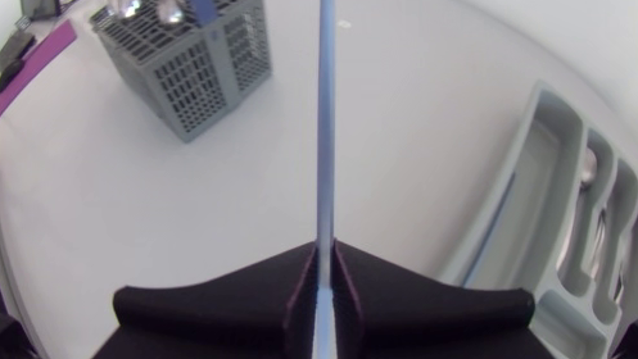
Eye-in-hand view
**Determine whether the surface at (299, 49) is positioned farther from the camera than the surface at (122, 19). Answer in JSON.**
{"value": true}

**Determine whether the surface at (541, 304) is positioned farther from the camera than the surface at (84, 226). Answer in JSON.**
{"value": false}

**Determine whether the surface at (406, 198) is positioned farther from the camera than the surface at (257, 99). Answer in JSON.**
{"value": false}

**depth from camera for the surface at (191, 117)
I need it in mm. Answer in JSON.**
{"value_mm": 278}

